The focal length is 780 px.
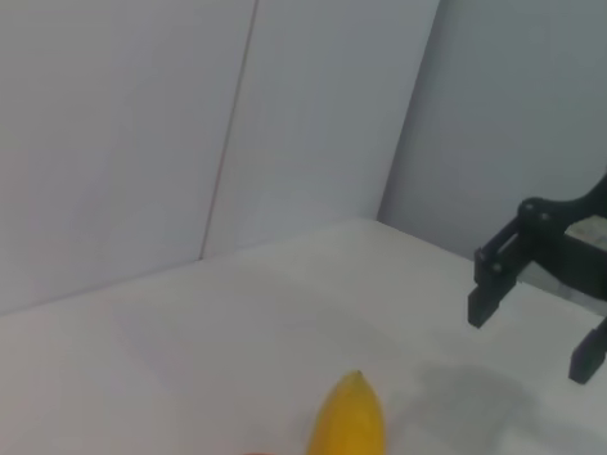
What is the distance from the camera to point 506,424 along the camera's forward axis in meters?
0.583

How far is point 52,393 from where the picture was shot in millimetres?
473

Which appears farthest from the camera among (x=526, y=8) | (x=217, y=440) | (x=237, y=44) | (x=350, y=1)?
(x=526, y=8)

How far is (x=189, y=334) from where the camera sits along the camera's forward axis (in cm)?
58.7

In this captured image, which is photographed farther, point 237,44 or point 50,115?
point 237,44

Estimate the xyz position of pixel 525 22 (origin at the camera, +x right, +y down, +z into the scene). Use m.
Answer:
(0.254, -0.236, 0.915)

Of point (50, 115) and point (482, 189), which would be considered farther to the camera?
point (482, 189)

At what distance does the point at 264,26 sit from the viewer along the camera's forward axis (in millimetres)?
667

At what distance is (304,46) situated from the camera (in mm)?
734

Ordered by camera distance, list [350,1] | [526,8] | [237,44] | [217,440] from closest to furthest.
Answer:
[217,440], [237,44], [350,1], [526,8]

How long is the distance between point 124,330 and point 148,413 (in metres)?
0.103

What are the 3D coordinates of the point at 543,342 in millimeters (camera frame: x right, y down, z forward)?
(224, 108, 754)

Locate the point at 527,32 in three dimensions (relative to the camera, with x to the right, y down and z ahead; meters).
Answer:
(0.257, -0.224, 0.916)

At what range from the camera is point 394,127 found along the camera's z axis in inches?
38.84

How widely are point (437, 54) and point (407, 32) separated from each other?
8.5cm

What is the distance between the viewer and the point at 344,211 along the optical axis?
3.150 feet

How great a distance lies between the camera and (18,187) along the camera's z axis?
51.0cm

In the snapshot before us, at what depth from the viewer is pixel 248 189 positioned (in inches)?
29.69

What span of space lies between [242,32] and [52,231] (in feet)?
0.749

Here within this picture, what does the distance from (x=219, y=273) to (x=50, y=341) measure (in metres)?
0.210

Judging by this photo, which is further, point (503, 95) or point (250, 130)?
point (503, 95)

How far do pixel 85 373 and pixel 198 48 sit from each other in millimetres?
263

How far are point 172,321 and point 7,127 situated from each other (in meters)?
0.198
